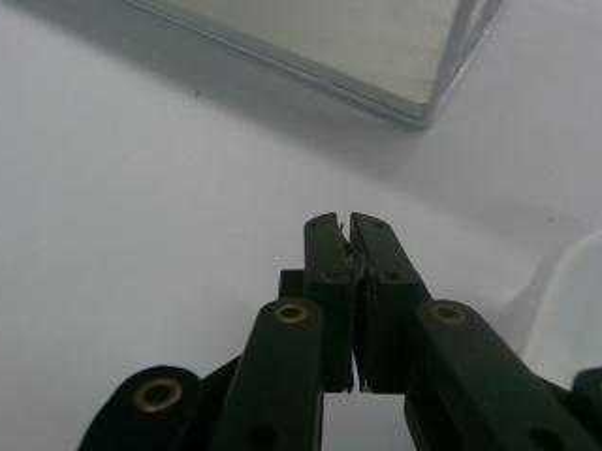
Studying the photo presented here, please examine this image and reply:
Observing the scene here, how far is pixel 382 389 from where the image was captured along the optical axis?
7.7cm

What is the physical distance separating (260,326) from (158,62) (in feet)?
0.718

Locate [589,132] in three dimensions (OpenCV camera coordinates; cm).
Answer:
(14.4, -4.6, 19.9)

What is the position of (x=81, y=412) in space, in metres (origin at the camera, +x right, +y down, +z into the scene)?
(-0.083, 0.071, 0.155)

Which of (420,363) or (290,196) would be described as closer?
(420,363)

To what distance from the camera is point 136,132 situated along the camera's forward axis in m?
0.217

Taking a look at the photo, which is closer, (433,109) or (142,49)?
(433,109)

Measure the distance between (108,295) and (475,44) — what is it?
229mm

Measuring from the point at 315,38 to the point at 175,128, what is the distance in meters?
0.089

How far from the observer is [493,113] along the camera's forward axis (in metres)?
0.208

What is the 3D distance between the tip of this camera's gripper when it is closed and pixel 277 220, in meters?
0.079

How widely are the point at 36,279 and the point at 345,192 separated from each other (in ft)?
0.469

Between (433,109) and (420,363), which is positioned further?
(433,109)

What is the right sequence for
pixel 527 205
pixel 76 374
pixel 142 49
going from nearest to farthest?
1. pixel 76 374
2. pixel 527 205
3. pixel 142 49

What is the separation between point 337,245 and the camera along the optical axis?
9.3 centimetres

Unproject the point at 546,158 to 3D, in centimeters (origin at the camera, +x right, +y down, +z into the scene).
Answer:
(11.9, -3.2, 19.4)

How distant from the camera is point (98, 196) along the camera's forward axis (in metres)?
0.200

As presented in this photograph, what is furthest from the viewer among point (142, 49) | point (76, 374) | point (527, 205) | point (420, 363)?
point (142, 49)

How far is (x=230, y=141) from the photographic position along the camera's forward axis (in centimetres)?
21.0

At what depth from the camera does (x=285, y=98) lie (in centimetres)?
22.1

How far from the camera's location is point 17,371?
6.43 inches

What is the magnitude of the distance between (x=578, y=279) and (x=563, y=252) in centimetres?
1.2

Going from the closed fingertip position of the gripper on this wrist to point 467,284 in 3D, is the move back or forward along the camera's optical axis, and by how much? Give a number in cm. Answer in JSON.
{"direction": "forward", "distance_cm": 5.6}

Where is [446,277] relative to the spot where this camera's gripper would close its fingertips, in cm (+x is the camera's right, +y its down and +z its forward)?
(5.0, 1.5, 5.8)

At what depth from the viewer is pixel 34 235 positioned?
0.628ft

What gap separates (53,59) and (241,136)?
134 mm

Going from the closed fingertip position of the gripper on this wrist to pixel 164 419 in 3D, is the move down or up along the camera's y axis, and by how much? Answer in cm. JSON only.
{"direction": "down", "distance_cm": 1.8}
